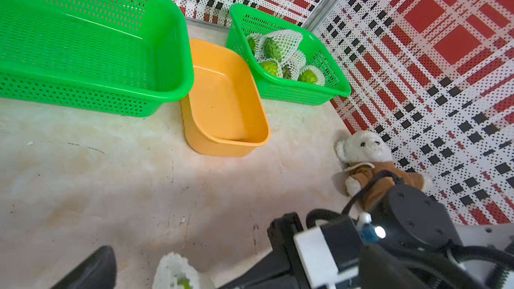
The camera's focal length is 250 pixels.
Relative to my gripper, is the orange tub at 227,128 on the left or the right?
left
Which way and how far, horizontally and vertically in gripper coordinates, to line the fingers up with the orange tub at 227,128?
20 mm left, 163 mm down
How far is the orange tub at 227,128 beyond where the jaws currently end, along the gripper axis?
approximately 389 mm
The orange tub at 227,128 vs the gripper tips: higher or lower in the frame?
higher
